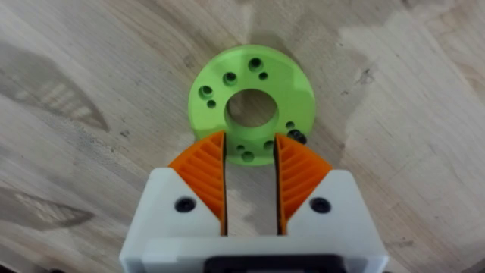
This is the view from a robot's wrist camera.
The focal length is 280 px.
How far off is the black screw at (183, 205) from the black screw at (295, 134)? 3.4 inches.
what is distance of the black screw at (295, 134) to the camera 6.8 inches.
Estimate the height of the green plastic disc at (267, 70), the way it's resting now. 1.7 inches.
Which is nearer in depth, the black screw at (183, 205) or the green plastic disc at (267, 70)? The black screw.
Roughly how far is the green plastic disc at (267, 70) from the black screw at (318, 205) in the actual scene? 3.7 inches.
